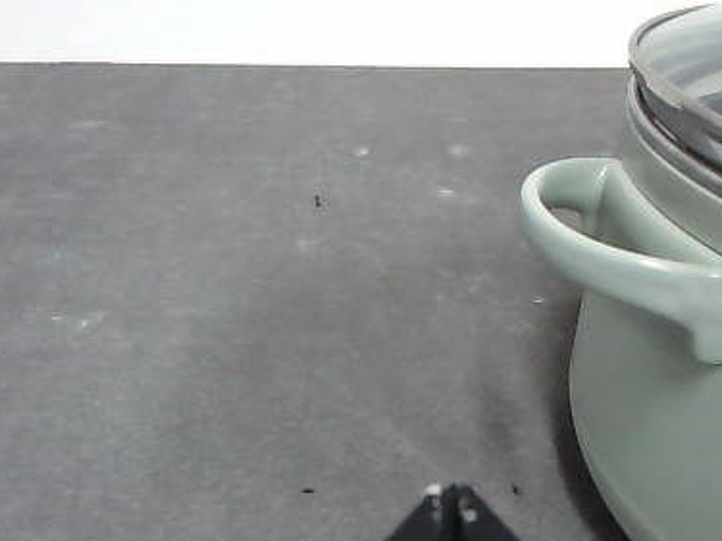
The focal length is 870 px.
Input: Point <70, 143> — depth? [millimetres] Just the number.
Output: 597
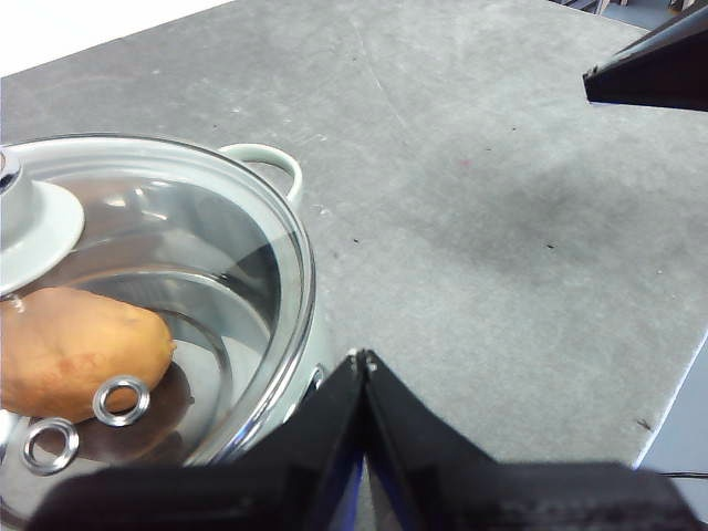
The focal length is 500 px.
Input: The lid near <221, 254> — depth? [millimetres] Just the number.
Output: 282
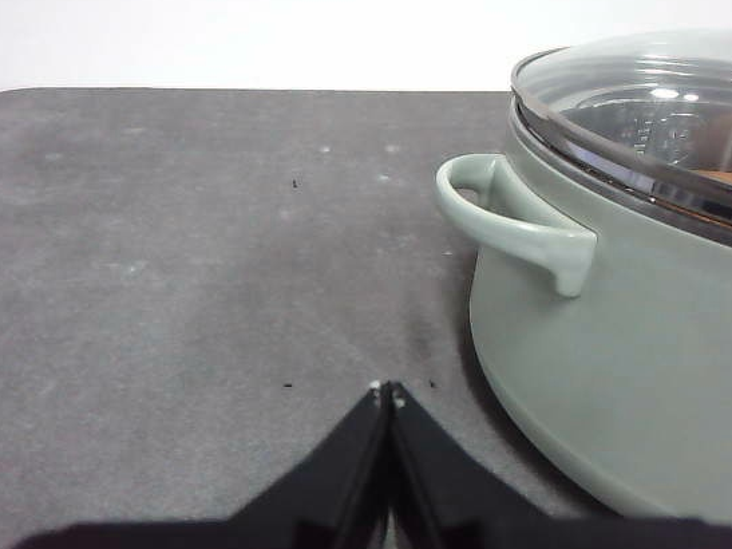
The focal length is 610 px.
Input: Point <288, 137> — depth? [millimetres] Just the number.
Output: 602
